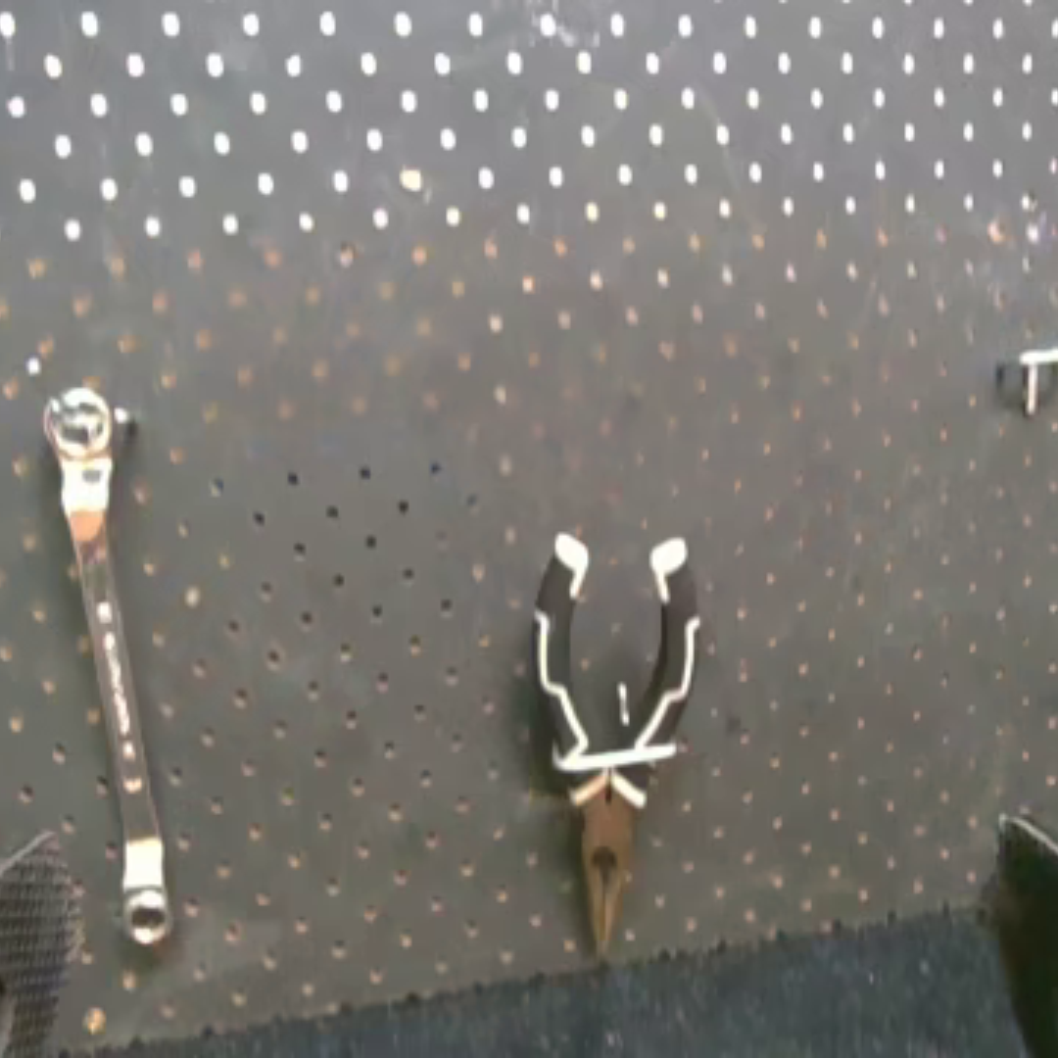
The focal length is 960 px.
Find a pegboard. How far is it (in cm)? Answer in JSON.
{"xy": [512, 274], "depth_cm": 34.6}
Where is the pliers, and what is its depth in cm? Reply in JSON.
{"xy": [603, 765], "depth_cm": 33.7}
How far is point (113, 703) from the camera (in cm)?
32.8
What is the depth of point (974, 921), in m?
0.404
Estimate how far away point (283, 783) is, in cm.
35.6
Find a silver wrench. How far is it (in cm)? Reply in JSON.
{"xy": [80, 421], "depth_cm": 31.0}
